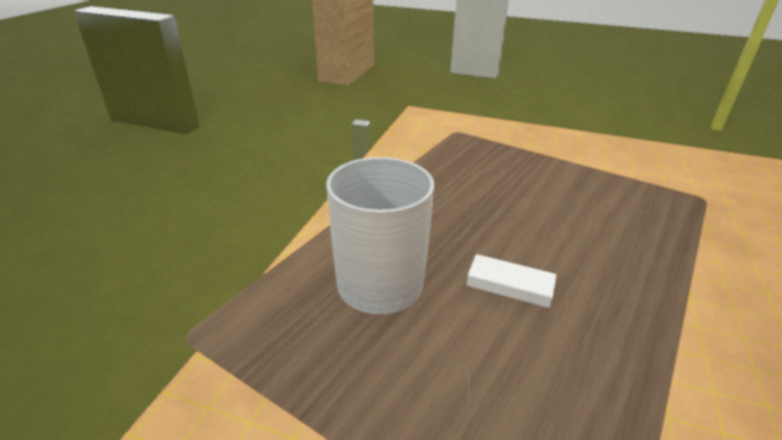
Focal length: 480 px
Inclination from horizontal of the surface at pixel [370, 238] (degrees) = 89°
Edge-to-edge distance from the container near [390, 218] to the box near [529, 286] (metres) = 0.033 m
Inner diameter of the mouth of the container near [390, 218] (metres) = 0.068 m
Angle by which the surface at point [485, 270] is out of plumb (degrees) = 90°
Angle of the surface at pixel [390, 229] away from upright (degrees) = 1°
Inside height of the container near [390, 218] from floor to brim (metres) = 0.088 m
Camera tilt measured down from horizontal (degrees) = 35°
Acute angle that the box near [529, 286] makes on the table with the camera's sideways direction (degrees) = 22°
